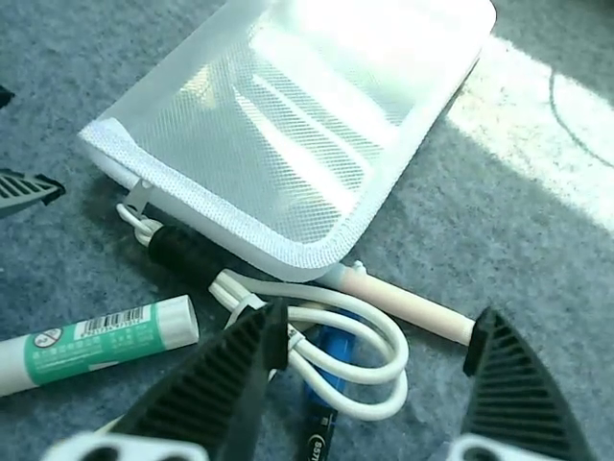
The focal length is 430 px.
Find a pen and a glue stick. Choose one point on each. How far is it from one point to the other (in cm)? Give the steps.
Pen: pixel (408, 305), depth ≈ 18.8 cm
Glue stick: pixel (97, 338), depth ≈ 15.9 cm
Difference across the image ≈ 12.0 cm
Depth difference = 18.8 − 15.9 = 2.9 cm
Distance = √(difference across the image² + depth difference²) = √(12.0² + 2.9²) = 12.3 cm
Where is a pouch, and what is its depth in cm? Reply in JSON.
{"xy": [289, 126], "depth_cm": 22.6}
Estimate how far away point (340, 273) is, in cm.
19.0
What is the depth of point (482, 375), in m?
0.095
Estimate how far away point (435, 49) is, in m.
0.261
